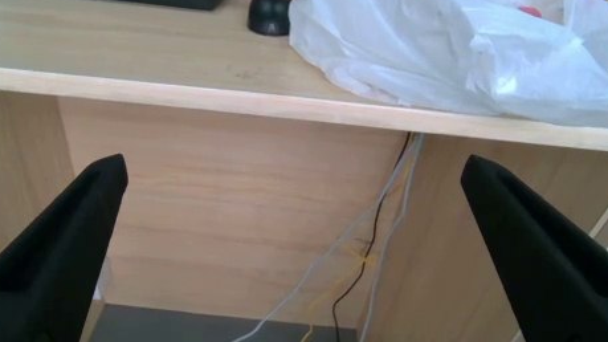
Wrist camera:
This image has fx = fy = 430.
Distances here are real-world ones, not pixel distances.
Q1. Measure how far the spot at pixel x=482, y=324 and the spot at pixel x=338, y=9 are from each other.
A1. 44 centimeters

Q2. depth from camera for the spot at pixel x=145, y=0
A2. 46 centimeters

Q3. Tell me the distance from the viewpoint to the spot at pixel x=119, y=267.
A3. 105 centimeters

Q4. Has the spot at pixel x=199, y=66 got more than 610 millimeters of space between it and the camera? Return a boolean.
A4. false

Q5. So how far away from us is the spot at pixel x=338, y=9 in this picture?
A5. 35 centimeters

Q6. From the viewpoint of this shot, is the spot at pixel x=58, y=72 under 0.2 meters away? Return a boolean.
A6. false

